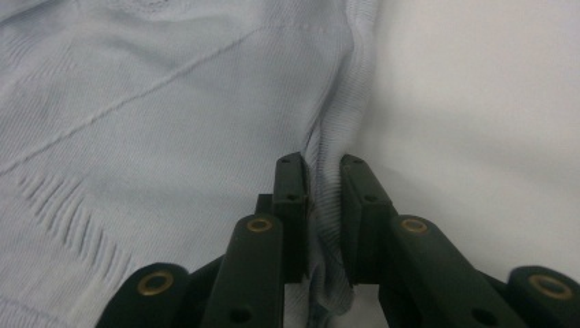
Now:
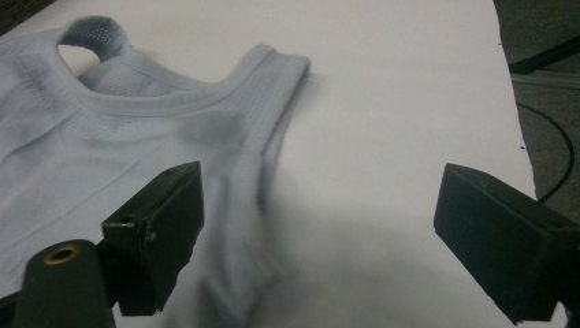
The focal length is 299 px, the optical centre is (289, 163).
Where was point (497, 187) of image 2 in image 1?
on the gripper
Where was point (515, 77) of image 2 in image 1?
out of view
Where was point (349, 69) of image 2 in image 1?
out of view
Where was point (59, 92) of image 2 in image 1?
out of view
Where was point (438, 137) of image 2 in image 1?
out of view
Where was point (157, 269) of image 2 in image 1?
on the gripper
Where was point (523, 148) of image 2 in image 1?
out of view
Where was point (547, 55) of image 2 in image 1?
out of view
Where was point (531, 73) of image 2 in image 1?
out of view
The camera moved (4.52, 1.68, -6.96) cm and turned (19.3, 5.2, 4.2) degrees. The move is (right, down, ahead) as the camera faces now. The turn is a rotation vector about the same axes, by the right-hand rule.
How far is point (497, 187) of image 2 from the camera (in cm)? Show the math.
Same point in image 1: it moves with the camera, so can't triangulate
Depth by eye ≈ 7.8 cm
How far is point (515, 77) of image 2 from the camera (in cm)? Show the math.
Same point in image 1: out of view, so can't triangulate
Depth by eye ≈ 118.3 cm
